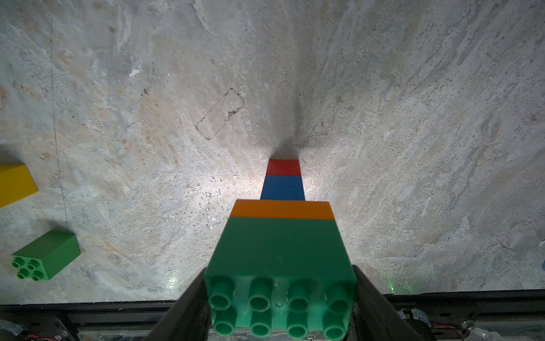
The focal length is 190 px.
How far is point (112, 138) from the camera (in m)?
0.20
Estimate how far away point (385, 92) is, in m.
0.18
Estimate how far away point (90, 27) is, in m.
0.16
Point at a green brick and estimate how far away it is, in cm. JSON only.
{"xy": [282, 251], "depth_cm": 8.7}
